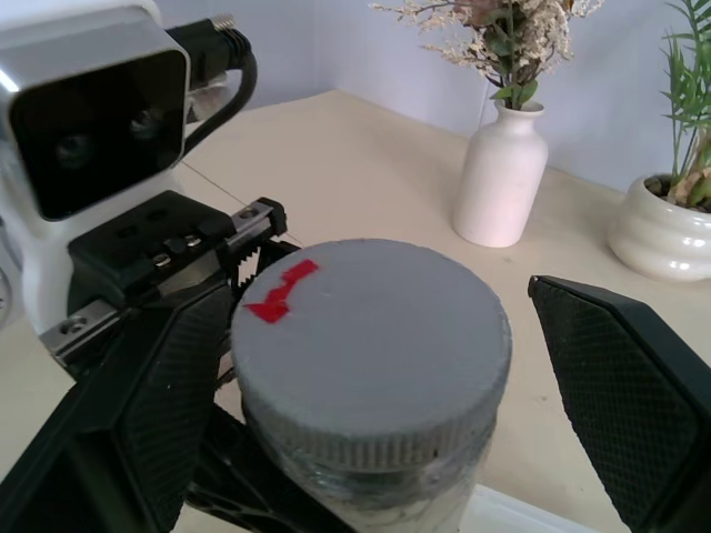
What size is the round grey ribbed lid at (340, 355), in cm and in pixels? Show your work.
Physical span ≈ 4.5 cm
Endpoints: (233, 355), (510, 355)
Span in pixels = 510 − 233 = 277 px
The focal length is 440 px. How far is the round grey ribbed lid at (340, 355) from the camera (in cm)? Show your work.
Depth = focal length × physical span / span in pixels = 440 × 4.5 / 277 = 7.1 cm
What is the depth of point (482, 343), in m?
0.072
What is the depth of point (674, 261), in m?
0.416
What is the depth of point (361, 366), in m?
0.067
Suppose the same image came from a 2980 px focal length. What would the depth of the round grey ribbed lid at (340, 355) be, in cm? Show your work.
Depth = focal length × physical span / span in pixels = 2980 × 4.5 / 277 = 48.4 cm
